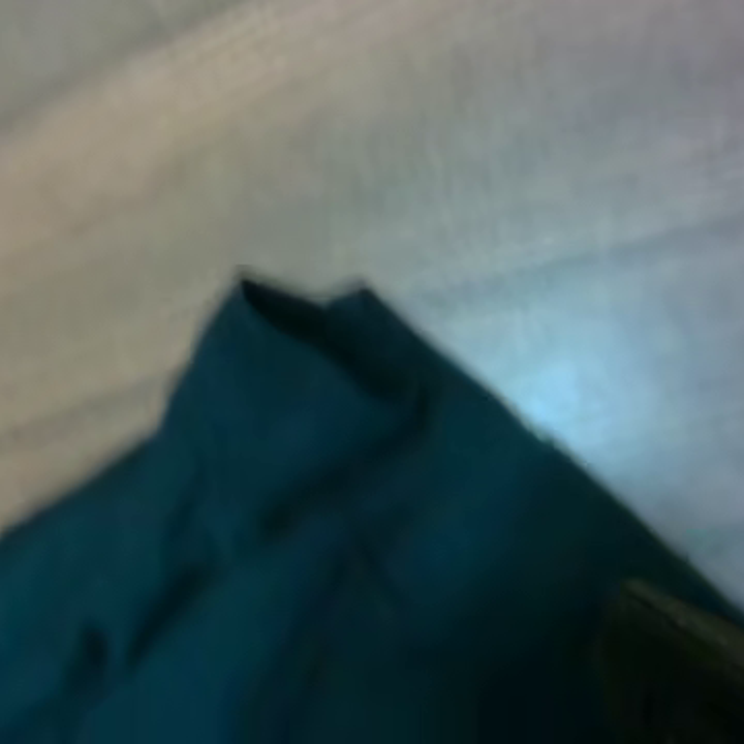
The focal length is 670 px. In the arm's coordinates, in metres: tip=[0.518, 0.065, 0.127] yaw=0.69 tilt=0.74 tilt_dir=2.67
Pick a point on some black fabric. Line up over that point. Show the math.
Black fabric: at (327, 575)
Going straight down, the gripper lands at: (426, 570)
Gap right in the image ≈ -0.033 m
Gap up in the image ≈ -0.002 m
Image right, in the arm's axes = (cos(yaw), sin(yaw)) = (cos(0.69), sin(0.69)) = (0.771, 0.637)
Image up, in the arm's axes = (-sin(yaw), cos(yaw)) = (-0.637, 0.771)
Move = gap right * image right + gap up * image up = -0.033 * (0.771, 0.637) + (-0.002) * (-0.637, 0.771) = (-0.024, -0.023) m
Goal = tip + move = (0.518, 0.065) + (-0.024, -0.023) = (0.494, 0.042) m
Distance to move = sqrt((-0.024)^2 + (-0.023)^2) = 0.033 m
Lined up before moving (within 0.02 m)? 0.033 >= 0.02, so no
